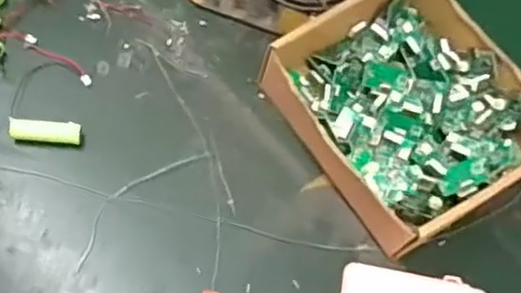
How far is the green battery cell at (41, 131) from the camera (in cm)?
46.7
